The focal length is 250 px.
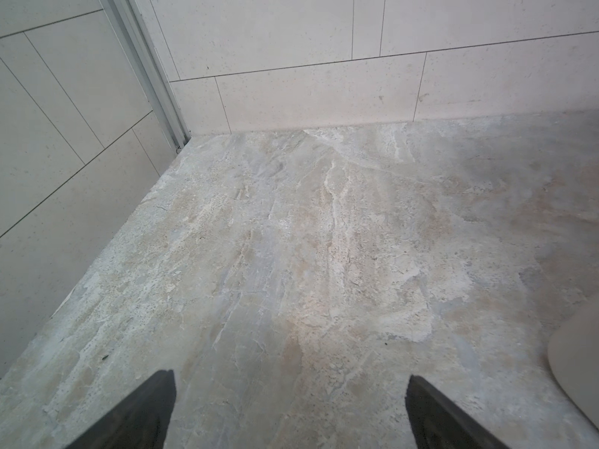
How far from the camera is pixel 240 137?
40.3 cm

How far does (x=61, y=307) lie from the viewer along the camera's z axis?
21.9 centimetres

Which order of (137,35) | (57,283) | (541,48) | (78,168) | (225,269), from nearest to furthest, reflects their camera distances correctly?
(225,269)
(57,283)
(78,168)
(541,48)
(137,35)

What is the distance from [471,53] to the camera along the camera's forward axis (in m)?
0.339

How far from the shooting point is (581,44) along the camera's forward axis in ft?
1.078

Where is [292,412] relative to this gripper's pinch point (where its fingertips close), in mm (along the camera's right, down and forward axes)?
(-2, 51, 53)

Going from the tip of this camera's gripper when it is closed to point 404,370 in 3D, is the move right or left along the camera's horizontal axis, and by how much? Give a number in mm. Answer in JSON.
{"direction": "right", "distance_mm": 67}

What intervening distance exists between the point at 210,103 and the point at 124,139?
142 millimetres

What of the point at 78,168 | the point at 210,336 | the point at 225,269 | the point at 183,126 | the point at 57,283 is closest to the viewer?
the point at 210,336

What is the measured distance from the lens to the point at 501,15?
1.033ft

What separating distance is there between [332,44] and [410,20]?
3.82 inches

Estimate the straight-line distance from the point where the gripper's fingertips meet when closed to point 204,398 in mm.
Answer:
100

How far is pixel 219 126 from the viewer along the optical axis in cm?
44.9

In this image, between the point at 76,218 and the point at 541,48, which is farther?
the point at 541,48

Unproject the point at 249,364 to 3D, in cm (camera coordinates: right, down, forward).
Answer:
(-3.4, 9.0, 16.7)

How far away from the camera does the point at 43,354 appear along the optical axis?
191 millimetres

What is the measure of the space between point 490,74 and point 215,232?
1.330ft

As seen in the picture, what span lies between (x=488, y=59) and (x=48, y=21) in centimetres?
52.3

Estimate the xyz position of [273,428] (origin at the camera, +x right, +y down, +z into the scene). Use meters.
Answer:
(-0.016, 0.112, 0.141)

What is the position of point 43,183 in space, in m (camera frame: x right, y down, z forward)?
(-0.277, -0.042, 0.267)

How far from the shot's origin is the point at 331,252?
0.224 meters

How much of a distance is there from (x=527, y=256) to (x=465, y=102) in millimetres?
258

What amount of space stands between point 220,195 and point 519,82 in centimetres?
41.9

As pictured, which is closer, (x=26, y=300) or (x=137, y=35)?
(x=26, y=300)

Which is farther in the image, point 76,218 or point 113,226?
point 113,226

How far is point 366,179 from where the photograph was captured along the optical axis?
0.289 m

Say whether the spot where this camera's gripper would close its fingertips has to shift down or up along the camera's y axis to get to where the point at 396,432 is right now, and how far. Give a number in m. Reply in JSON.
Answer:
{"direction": "down", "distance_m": 0.052}
